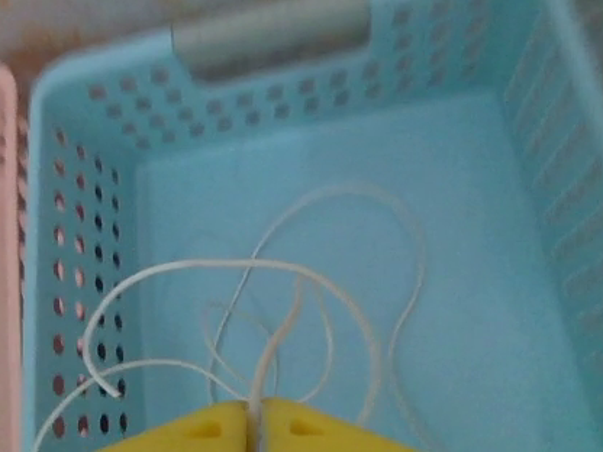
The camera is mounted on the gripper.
If the camera turned away from the blue basket at (555, 370) by mistake, from which edge of the view would the blue basket at (555, 370) leave, right or left?

right

If something struck the blue basket at (555, 370) on its left as seen in the photo, would the blue basket at (555, 370) move toward the edge or the middle of the frame?

the edge

